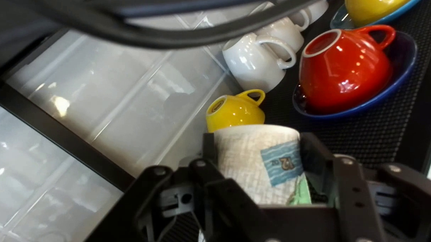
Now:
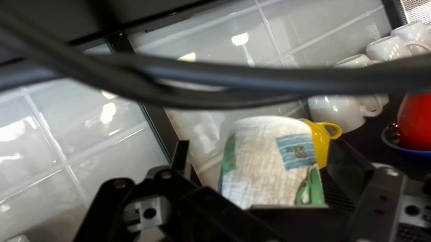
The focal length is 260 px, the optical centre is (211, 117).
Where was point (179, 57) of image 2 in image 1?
[79, 76]
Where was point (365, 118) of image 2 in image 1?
[284, 70]
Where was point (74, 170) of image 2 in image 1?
[16, 233]
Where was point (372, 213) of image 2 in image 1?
on the gripper
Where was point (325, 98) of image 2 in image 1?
[243, 63]
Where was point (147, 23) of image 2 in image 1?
[19, 62]
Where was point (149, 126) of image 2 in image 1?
[76, 159]
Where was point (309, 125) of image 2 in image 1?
[231, 102]
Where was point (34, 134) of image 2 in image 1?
out of view
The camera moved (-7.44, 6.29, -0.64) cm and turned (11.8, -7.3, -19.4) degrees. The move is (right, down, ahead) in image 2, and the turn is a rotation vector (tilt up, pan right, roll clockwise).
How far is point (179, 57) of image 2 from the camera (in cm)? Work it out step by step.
Match in image 1: (79, 76)
Lens distortion: small
Corrected for the turn = (79, 76) rotated by (-11.8, 7.3, 19.4) degrees = (131, 97)
Parallax in x = 131 - 179 = -48 px
Pixels from centre = 131 - 211 = -80 px
Depth = (focal length * move right - pixels from centre * move ahead) / parallax = (260 * (-7.44) - (-80) * (-0.64)) / (-48) = (-1934.4 - 51.2) / (-48) = -1985.6 / (-48) = 41.4 cm
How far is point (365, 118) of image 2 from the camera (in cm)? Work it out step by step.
Match in image 1: (284, 70)
Lens distortion: small
Corrected for the turn = (284, 70) rotated by (-11.8, 7.3, 19.4) degrees = (323, 156)
Parallax in x = 323 - 365 = -42 px
Pixels from centre = 323 - 211 = 112 px
Depth = (focal length * move right - pixels from centre * move ahead) / parallax = (260 * (-7.44) - 112 * (-0.64)) / (-42) = (-1934.4 - (-71.68)) / (-42) = -1862.72 / (-42) = 44.4 cm
